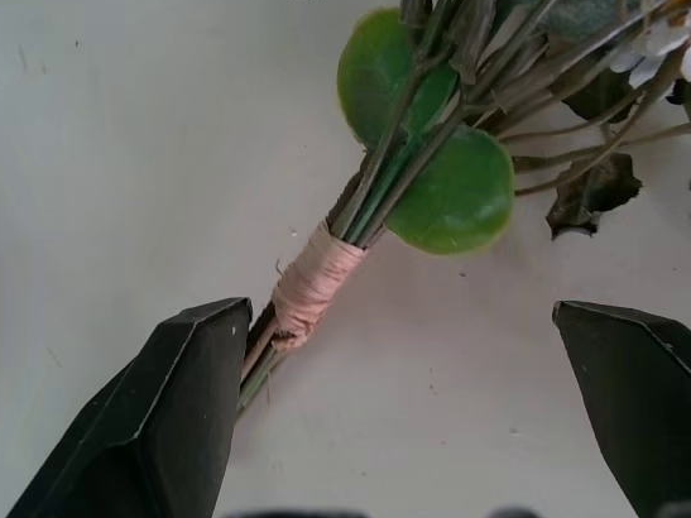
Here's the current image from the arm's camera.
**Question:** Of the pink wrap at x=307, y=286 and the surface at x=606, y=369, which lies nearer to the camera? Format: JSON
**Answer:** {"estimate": "surface at x=606, y=369"}

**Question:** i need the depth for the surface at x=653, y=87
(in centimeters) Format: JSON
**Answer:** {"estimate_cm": 11.1}

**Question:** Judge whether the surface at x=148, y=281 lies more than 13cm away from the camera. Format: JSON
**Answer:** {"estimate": true}

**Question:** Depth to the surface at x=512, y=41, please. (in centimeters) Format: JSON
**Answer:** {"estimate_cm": 8.8}

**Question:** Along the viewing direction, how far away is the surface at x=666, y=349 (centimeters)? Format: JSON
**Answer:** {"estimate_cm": 7.0}

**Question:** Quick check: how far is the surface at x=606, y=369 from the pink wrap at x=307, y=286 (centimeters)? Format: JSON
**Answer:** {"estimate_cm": 6.6}

